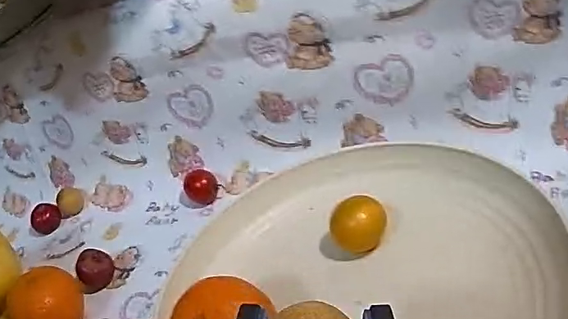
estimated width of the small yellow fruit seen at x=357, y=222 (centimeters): 2.8
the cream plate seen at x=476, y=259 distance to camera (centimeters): 23.1
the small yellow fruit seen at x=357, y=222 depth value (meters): 0.246
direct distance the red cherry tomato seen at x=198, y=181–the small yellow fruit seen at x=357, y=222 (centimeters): 13.6
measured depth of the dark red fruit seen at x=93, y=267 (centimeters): 29.5
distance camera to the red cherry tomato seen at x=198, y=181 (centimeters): 33.6
